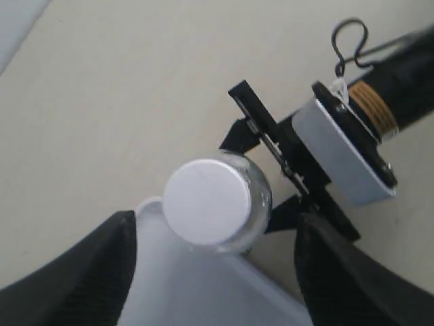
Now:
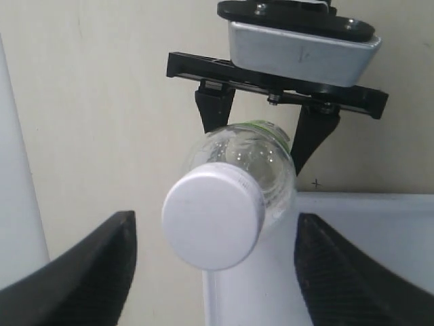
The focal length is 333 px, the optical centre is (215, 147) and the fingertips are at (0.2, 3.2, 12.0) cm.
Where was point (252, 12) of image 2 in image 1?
[334, 105]
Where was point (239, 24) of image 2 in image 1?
[320, 105]
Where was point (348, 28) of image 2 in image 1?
[383, 169]
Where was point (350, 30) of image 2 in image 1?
[383, 170]
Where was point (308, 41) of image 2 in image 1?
[352, 152]
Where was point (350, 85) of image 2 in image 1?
[346, 206]
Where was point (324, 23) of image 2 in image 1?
[370, 151]
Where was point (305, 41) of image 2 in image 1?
[351, 151]
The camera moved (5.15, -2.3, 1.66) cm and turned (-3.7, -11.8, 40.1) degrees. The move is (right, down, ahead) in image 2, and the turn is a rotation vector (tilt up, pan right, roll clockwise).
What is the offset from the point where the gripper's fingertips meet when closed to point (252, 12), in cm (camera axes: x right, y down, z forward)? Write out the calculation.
Same point in image 1: (334, 105)
Lens distortion: small
Corrected for the turn = (334, 105) rotated by (3.7, 11.8, -40.1) degrees = (344, -19)
Shift in x = 344 − 252 = 92 px
Pixels from centre = 344 − 215 = 129 px
Depth = (focal length × move right − pixels from centre × move ahead) / shift = (333 × 5.15 − 129 × 1.66) / 92 = (1714.95 − 214.14) / 92 = 1500.81 / 92 = 16.3 cm
Right of the camera = (x − centre x) × depth / focal length = (252 − 215) × 16.3 / 333 = 1.8 cm
Down from the camera = (y − centre y) × depth / focal length = (12 − 147) × 16.3 / 333 = -6.6 cm
From the fingertips = (right, down, depth) − fingertips = (1.8, -6.6, 16.3) − (0.2, 3.2, 12.0) = (1.6, -9.8, 4.3) cm
Between the fingers? no
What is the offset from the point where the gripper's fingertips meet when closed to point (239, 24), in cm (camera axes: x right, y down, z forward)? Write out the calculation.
Same point in image 1: (320, 105)
Lens distortion: small
Corrected for the turn = (320, 105) rotated by (3.7, 11.8, -40.1) degrees = (332, -8)
Shift in x = 332 − 239 = 93 px
Pixels from centre = 332 − 215 = 117 px
Depth = (focal length × move right − pixels from centre × move ahead) / shift = (333 × 5.15 − 117 × 1.66) / 93 = (1714.95 − 194.22) / 93 = 1520.73 / 93 = 16.4 cm
Right of the camera = (x − centre x) × depth / focal length = (239 − 215) × 16.4 / 333 = 1.2 cm
Down from the camera = (y − centre y) × depth / focal length = (24 − 147) × 16.4 / 333 = -6.1 cm
From the fingertips = (right, down, depth) − fingertips = (1.2, -6.1, 16.4) − (0.2, 3.2, 12.0) = (1.0, -9.3, 4.4) cm
Between the fingers? no
